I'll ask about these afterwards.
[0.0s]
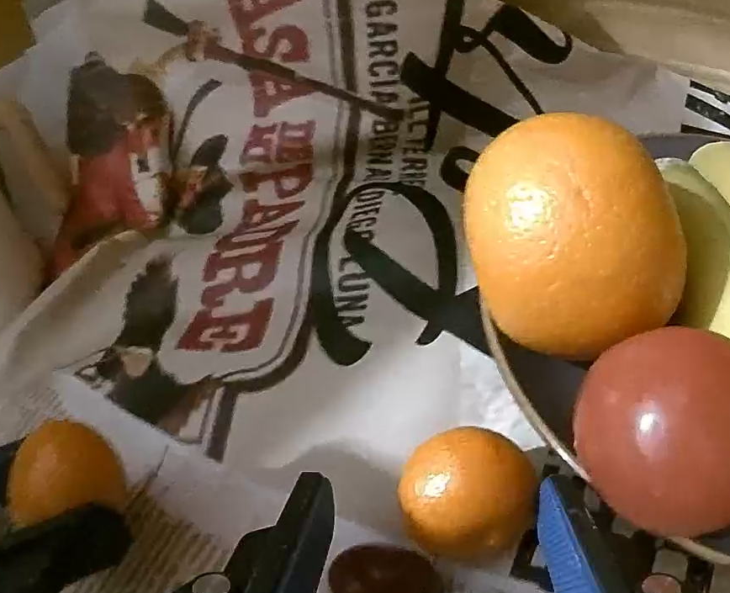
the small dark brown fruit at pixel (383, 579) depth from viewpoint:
11 centimeters
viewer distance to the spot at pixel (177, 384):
19 centimeters
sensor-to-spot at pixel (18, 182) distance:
27 centimeters
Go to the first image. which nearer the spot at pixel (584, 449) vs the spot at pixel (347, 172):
the spot at pixel (584, 449)
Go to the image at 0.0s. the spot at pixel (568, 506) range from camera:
9 centimeters
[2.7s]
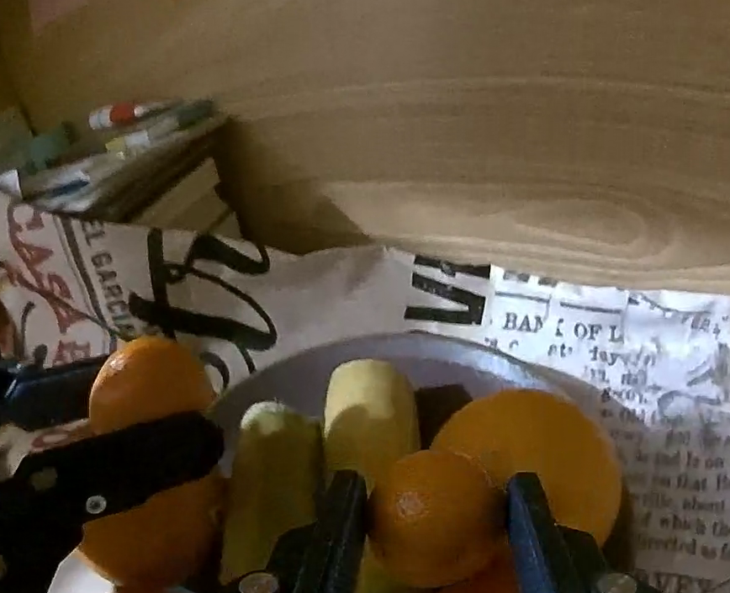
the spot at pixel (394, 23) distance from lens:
22 centimeters
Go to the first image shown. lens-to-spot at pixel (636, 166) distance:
10 centimeters
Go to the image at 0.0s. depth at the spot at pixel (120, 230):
28 centimeters
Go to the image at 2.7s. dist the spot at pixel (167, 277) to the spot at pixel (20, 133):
32 centimeters
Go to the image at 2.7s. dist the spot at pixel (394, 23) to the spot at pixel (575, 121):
9 centimeters
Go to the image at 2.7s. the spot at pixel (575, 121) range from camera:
20 centimeters
